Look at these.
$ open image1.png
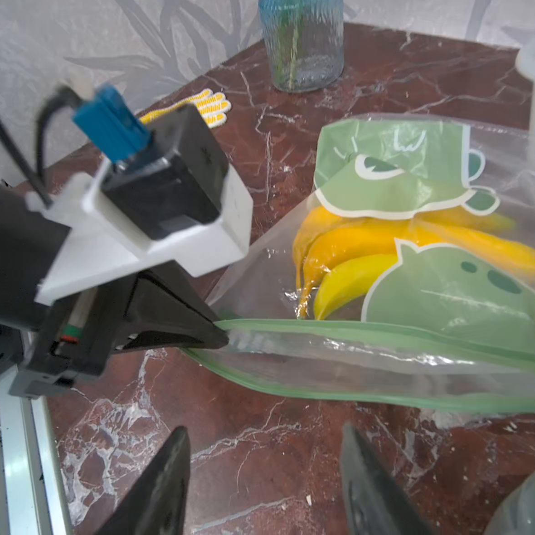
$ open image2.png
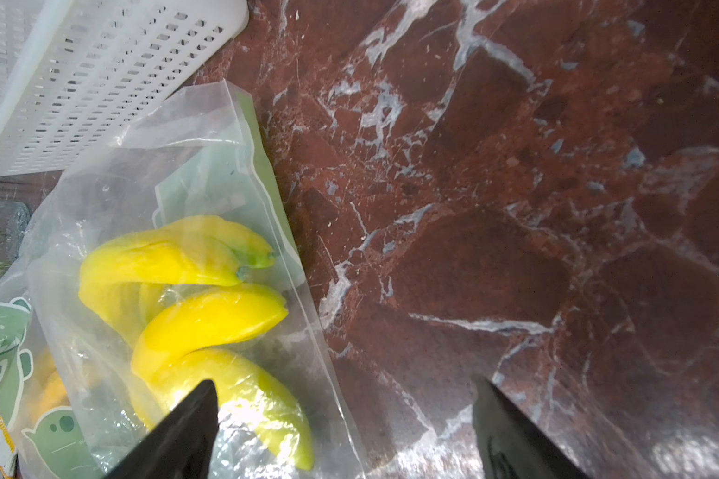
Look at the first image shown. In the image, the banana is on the right.
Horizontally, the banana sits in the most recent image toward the left.
